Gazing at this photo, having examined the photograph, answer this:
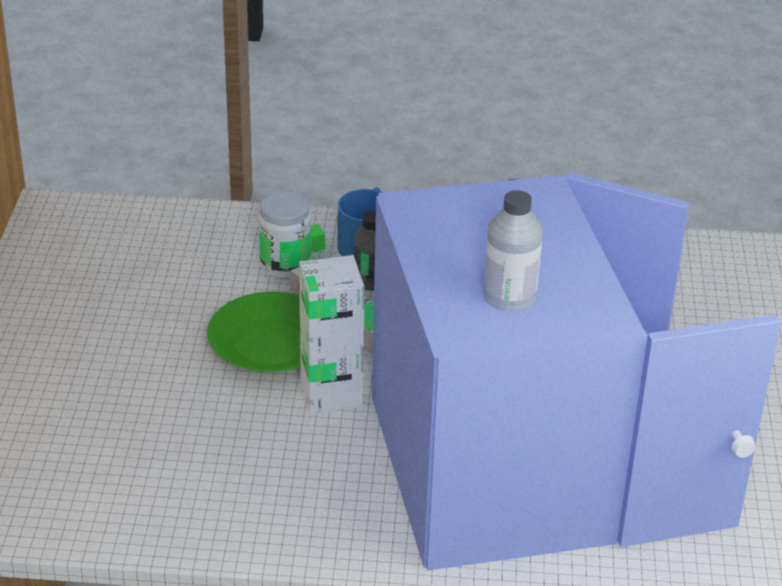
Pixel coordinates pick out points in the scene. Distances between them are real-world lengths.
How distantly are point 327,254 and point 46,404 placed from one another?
0.502 m

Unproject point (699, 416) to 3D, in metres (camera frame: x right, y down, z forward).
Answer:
(0.355, 0.143, 1.957)

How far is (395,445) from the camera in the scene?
6.983 feet

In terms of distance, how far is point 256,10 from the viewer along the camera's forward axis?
4656 millimetres

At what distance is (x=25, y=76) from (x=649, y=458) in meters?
2.967

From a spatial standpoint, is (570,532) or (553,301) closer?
(553,301)

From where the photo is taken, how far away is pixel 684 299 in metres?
2.461

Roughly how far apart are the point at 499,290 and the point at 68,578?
24.89 inches

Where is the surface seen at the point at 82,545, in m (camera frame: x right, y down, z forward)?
(-0.373, 0.305, 2.048)

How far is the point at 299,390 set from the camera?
2.283 metres

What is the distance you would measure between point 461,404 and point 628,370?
0.632ft

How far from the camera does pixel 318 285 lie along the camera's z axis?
2.134 metres

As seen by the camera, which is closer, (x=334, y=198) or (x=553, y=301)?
(x=553, y=301)

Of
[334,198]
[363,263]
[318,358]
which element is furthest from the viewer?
[334,198]

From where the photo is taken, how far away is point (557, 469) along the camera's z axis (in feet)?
6.460

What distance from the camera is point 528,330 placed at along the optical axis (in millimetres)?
1872

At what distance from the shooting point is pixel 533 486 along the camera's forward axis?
6.489 feet
